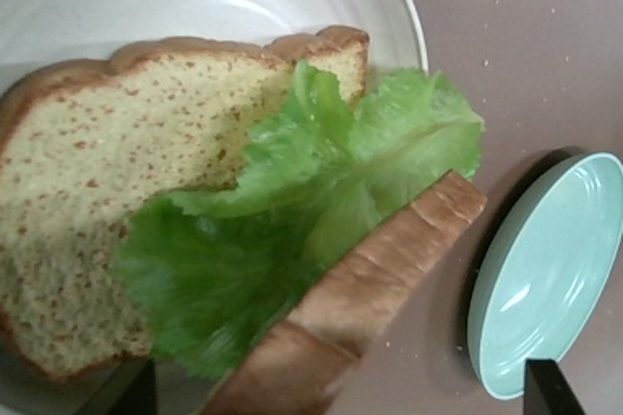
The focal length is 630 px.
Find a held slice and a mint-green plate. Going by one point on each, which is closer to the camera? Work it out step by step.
Held slice: at (313, 355), depth ~ 14.6 cm
Mint-green plate: at (549, 276), depth ~ 51.6 cm
Comparison: 14.6 < 51.6
Answer: held slice
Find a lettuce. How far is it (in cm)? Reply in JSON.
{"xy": [283, 219], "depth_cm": 22.1}
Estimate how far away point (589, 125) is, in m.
0.499
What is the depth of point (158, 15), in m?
0.208
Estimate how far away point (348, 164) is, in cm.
23.6
